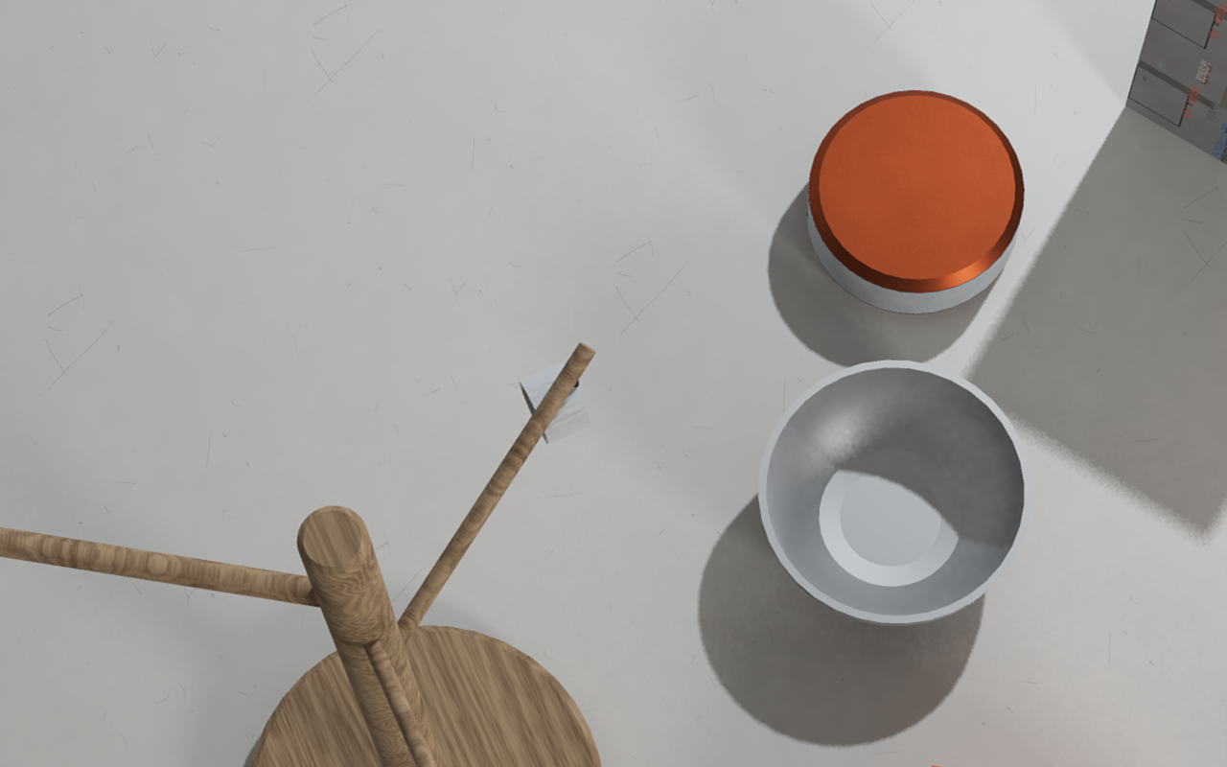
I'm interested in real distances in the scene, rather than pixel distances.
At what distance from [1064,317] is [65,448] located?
400 mm

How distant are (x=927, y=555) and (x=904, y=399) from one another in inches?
2.42

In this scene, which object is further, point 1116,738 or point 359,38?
point 359,38

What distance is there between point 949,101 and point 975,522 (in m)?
0.168

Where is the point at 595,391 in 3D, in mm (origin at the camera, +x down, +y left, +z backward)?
(3, 7, -1506)

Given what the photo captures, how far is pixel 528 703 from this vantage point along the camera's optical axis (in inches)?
57.27

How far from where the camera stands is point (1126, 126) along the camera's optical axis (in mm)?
1535

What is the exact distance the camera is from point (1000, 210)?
4.883 feet

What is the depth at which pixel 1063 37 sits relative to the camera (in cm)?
154.7

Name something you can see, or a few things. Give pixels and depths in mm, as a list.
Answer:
- can (914,201): 1490 mm
- bowl (894,492): 1487 mm

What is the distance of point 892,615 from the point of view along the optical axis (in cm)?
145.2

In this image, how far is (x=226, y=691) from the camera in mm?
1473

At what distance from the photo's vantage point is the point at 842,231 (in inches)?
58.54

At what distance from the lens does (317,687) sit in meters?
1.458

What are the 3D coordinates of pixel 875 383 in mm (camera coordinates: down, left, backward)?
(0, -102, -1472)

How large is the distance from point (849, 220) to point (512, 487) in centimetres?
16.9
